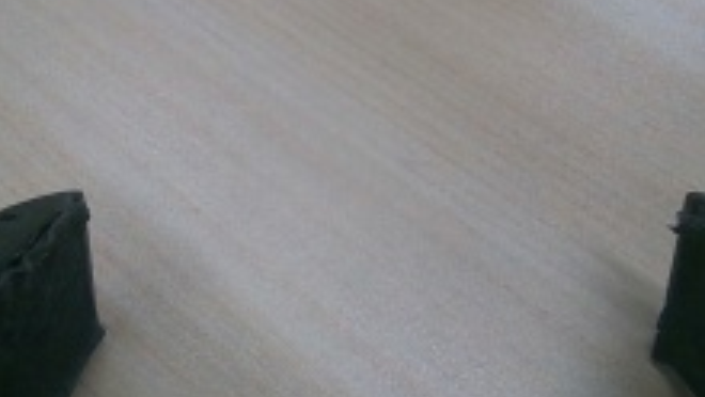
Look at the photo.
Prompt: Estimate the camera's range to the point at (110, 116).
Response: Approximately 117 millimeters.

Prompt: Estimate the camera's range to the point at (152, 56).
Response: Approximately 124 millimeters.

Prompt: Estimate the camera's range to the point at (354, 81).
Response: Approximately 123 millimeters.

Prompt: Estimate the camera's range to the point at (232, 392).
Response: Approximately 98 millimeters.

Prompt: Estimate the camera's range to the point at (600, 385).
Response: Approximately 102 millimeters.

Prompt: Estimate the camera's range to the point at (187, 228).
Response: Approximately 109 millimeters.

